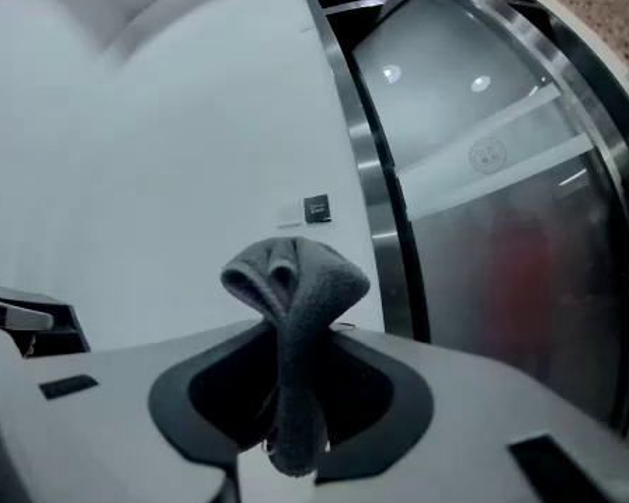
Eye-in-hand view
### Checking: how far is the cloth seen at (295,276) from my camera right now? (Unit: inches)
About 3.9 in.

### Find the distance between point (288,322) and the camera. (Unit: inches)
About 3.7 in.

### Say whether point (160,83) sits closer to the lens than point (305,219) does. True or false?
False.

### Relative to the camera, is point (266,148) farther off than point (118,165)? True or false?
False.

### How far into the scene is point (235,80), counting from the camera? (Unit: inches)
About 33.4 in.

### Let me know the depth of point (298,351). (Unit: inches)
About 3.7 in.

